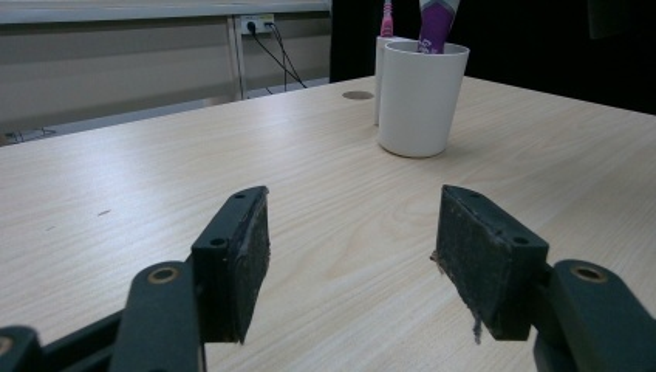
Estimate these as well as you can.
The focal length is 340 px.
Compute the depth of the toothbrush seen at 389,24 in camera coordinates. Give it in meters.
Answer: 0.351 metres.
Please work out how wide the cup seen at 423,76 is. Give it in meters.
Answer: 0.067 metres.
Report the depth value at the cup seen at 423,76. Give it in meters.
Answer: 0.282 metres.
